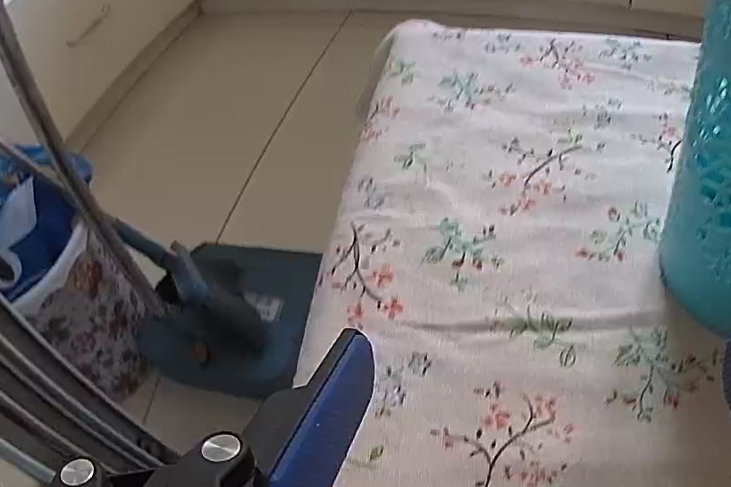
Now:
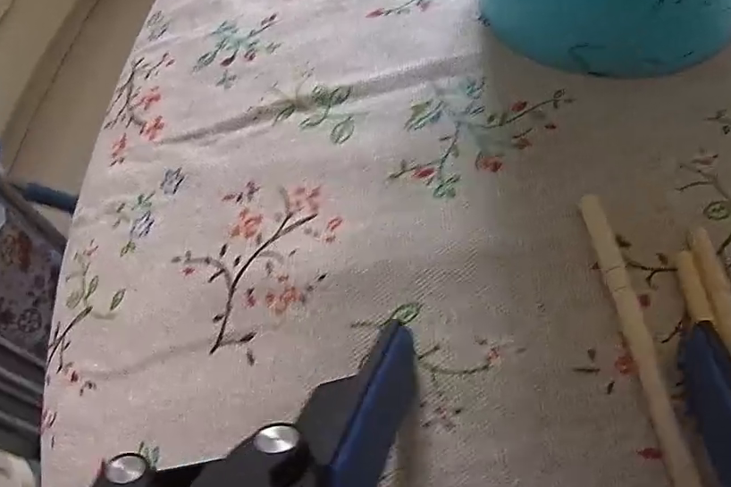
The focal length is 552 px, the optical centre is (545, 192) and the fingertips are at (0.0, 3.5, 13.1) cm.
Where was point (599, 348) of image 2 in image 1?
out of view
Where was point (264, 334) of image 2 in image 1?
out of view
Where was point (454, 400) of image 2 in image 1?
out of view
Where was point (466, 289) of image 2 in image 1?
[657, 483]
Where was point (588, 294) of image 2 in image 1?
out of view
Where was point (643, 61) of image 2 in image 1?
out of view
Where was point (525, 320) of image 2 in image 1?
out of view
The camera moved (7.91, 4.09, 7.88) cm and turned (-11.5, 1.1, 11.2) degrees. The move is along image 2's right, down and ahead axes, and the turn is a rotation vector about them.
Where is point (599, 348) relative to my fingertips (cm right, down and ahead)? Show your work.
In image 1: out of view, so can't triangulate
Estimated depth ≈ 12.7 cm
Right of the camera = (x - centre x) * depth / focal length = (599 - 545) * 12.7 / 552 = 1.2 cm
Down from the camera = (y - centre y) * depth / focal length = (348 - 192) * 12.7 / 552 = 3.6 cm
From the fingertips = (right, down, depth) - fingertips = (1.2, 3.6, 12.7) - (0.0, 3.5, 13.1) = (1.2, 0.1, -0.4) cm
Would the fingertips close on that exact spot? yes
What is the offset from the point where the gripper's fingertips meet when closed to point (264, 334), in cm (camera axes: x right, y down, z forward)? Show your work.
In image 1: out of view, so can't triangulate
Estimated depth ≈ 12.7 cm
Right of the camera ≈ -7.3 cm
Down from the camera ≈ 3.7 cm
From the fingertips = (right, down, depth) - fingertips = (-7.3, 3.7, 12.7) - (0.0, 3.5, 13.1) = (-7.3, 0.2, -0.4) cm
Would the fingertips close on that exact spot? no
